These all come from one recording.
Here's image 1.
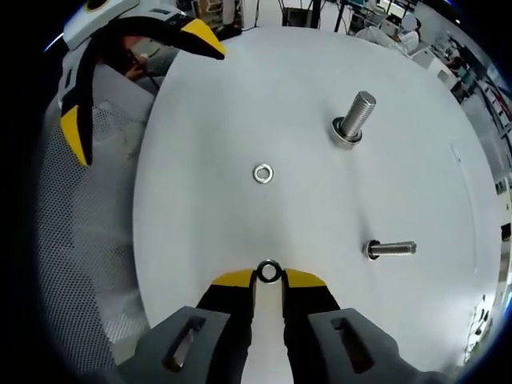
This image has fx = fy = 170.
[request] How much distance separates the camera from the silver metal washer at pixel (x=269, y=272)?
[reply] About 12.5 cm
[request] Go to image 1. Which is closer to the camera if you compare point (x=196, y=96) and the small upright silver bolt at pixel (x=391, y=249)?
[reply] The small upright silver bolt at pixel (x=391, y=249)
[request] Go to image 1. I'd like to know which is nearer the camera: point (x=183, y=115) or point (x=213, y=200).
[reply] Point (x=213, y=200)
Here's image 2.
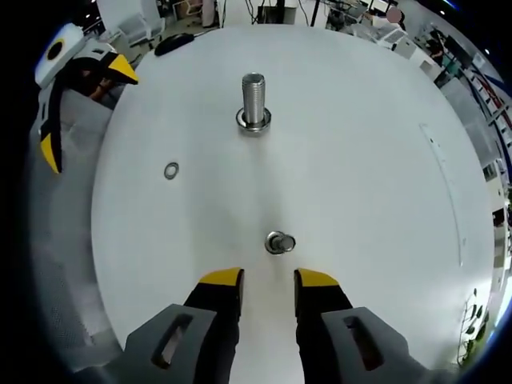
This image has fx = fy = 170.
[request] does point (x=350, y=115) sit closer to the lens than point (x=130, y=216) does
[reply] No
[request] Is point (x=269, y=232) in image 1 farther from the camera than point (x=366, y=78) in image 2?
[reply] No
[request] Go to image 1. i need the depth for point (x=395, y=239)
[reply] About 13.3 cm
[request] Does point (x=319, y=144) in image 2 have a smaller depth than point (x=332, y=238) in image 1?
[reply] No
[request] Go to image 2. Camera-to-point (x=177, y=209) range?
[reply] About 14.8 cm
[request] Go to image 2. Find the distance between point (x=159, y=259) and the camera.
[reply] About 13.4 cm
